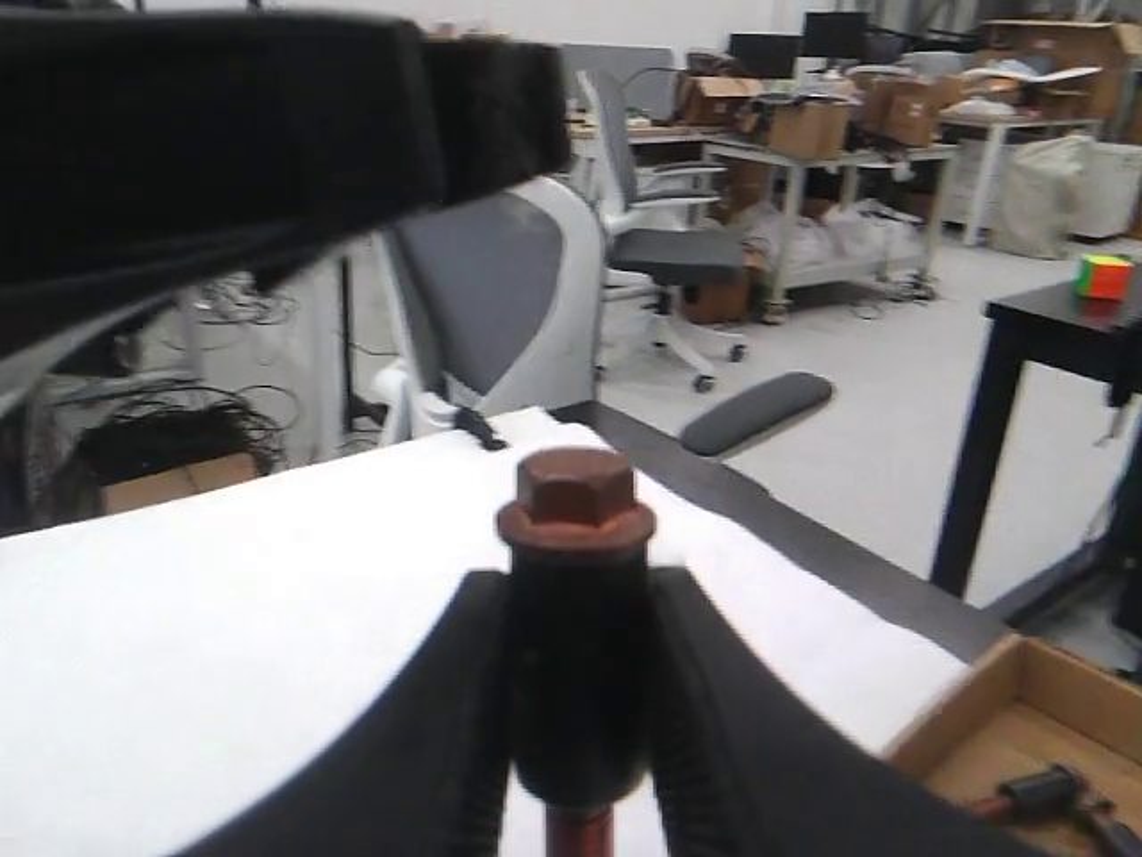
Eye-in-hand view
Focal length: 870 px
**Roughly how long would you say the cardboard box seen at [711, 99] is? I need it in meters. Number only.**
0.27

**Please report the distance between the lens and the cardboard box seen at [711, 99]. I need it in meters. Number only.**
3.70

